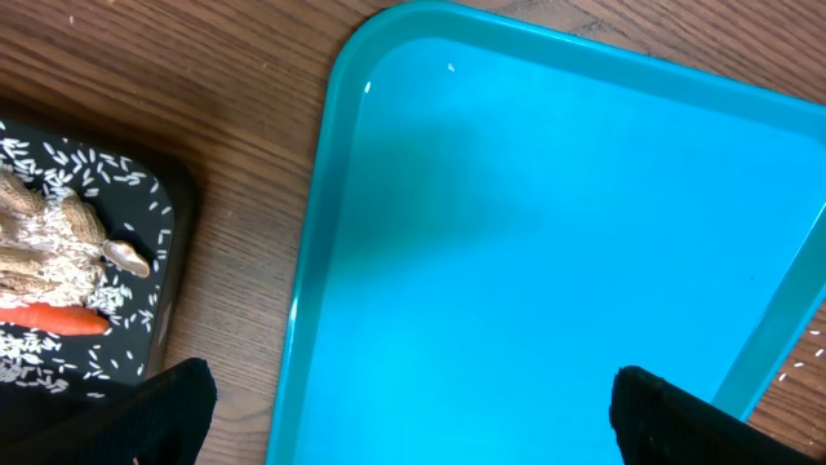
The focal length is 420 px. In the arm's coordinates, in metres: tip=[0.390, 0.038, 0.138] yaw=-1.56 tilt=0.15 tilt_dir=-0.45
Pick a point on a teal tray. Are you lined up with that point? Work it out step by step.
Teal tray: pixel (563, 226)
Where the gripper would land: (395, 213)
Gap right in the image ≈ 0.095 m
Gap up in the image ≈ -0.009 m
Image right, in the arm's axes = (cos(yaw), sin(yaw)) = (cos(-1.56), sin(-1.56)) = (0.011, -1.000)
Image up, in the arm's axes = (-sin(yaw), cos(yaw)) = (1.000, 0.011)
Move = gap right × image right + gap up × image up = 0.095 × (0.011, -1.000) + (-0.009) × (1.000, 0.011) = (-0.008, -0.095) m
Goal = tip + move = (0.390, 0.038) + (-0.008, -0.095) = (0.382, -0.057) m
Distance to move = √((-0.008)² + (-0.095)²) = 0.095 m
Lined up (within 0.02 m)? 0.095 ≥ 0.02, so no
